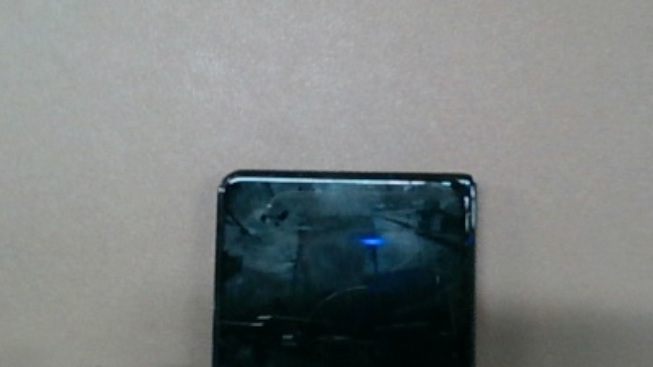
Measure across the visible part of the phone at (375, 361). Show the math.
Physical size ≈ 7.0 cm
Opposite edges: (213, 358), (472, 363)
Size in the image = sqrt((472 - 213)^2 + (363 - 358)^2) = 259 px
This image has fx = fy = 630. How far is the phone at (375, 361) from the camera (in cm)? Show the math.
Depth = focal length * physical size / size in the image = 630 * 7.0 / 259 = 17.0 cm
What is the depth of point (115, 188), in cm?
18.9
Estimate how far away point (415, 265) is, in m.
0.170
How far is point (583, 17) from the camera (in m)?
0.182
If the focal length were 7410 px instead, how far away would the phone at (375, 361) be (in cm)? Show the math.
Depth = focal length * physical size / size in the image = 7410 * 7.0 / 259 = 200.3 cm
